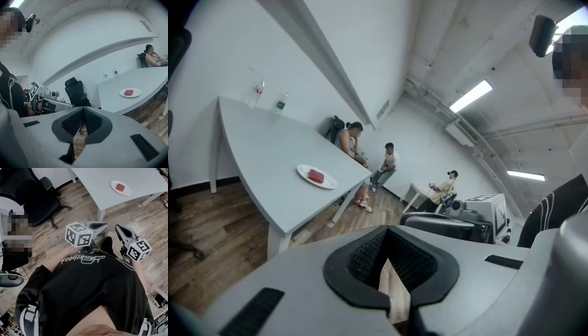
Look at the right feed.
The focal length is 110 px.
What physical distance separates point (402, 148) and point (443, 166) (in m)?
1.569

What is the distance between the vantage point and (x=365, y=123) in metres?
2.770

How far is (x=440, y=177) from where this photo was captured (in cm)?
351.6

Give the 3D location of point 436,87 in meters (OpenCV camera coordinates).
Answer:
(1.483, -2.104, 2.301)

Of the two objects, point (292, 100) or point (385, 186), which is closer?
point (292, 100)

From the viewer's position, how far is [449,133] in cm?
327.2

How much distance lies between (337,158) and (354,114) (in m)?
1.595

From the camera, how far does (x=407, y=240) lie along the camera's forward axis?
0.075 meters

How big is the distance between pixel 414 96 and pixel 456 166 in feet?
9.184

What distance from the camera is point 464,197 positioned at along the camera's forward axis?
136.16 inches

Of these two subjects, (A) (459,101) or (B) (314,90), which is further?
(A) (459,101)

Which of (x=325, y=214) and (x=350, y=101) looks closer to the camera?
(x=325, y=214)

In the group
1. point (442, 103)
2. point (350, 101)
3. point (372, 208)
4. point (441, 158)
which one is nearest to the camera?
point (350, 101)

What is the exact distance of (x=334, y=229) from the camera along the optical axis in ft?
3.675

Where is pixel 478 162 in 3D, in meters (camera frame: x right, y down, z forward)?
(3.805, -0.245, 3.300)

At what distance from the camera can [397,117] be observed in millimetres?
3536

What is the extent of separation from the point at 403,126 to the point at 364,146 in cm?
145.3

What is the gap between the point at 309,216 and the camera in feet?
0.832

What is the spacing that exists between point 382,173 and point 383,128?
164.2 cm

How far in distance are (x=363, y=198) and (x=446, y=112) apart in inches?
131.10

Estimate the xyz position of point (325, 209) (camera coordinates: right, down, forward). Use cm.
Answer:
(-68.3, 53.4, 132.4)

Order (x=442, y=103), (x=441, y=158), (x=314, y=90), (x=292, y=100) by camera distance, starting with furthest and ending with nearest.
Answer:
(x=441, y=158)
(x=442, y=103)
(x=314, y=90)
(x=292, y=100)

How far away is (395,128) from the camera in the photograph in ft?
11.705
